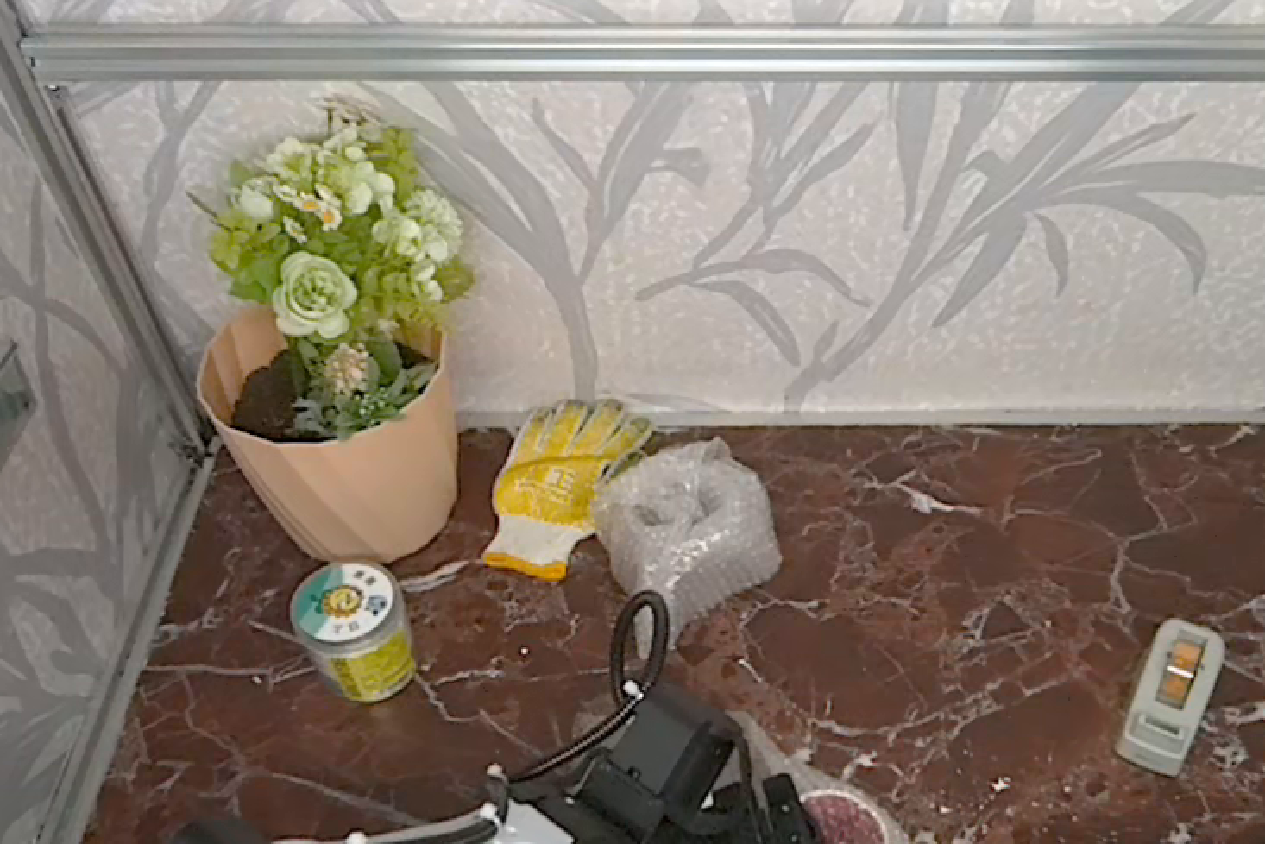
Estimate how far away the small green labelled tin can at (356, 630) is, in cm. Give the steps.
Actual size ≈ 12.1 cm
Endpoints: (332, 558), (380, 701)
Size in the image = √((380 - 332)² + (701 - 558)²) = 151 px
Focal length ≈ 1270 px
Depth = focal length × actual size / size in the image = 1270 × 12.1 / 151 = 101.8 cm
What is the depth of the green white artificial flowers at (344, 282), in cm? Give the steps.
Actual size ≈ 24.0 cm
Endpoints: (319, 124), (368, 440)
Size in the image = √((368 - 319)² + (440 - 124)²) = 320 px
Depth = focal length × actual size / size in the image = 1270 × 24.0 / 320 = 95.2 cm
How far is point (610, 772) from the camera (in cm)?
73.0
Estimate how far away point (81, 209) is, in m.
1.041
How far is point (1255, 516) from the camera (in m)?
1.162
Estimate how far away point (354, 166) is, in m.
0.966
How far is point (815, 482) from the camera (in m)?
1.188
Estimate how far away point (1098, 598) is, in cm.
110.0
